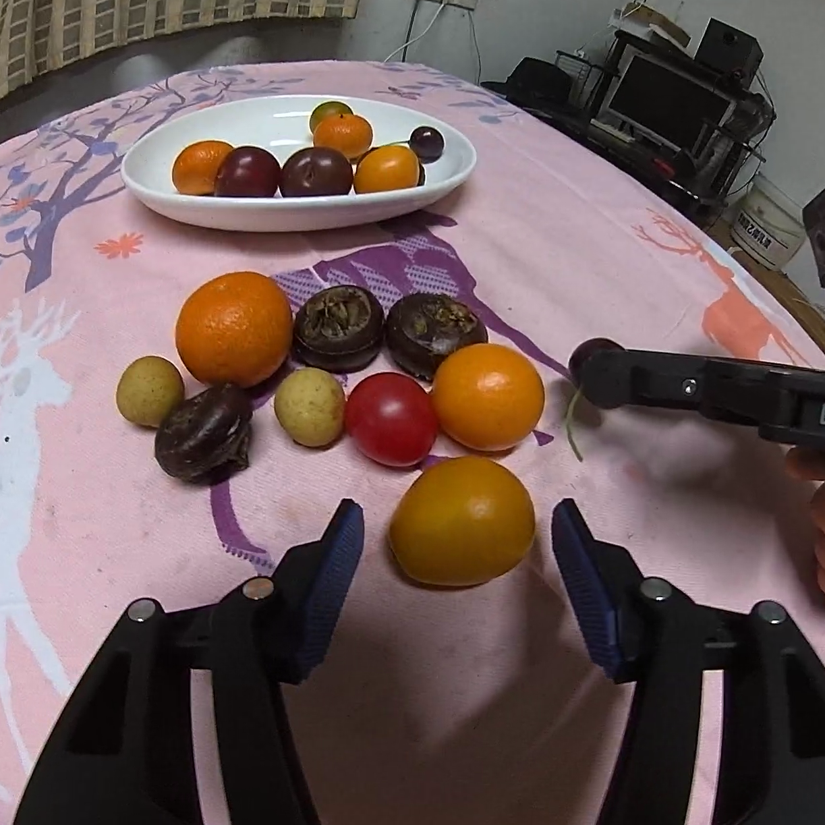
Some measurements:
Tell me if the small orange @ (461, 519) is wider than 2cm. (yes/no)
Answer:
Yes
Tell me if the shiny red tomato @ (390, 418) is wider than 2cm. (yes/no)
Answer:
Yes
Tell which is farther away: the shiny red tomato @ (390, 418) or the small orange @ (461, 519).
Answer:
The shiny red tomato
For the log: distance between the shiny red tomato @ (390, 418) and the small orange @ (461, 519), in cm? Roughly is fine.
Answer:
4cm
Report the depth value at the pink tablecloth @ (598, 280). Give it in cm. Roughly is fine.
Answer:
25cm
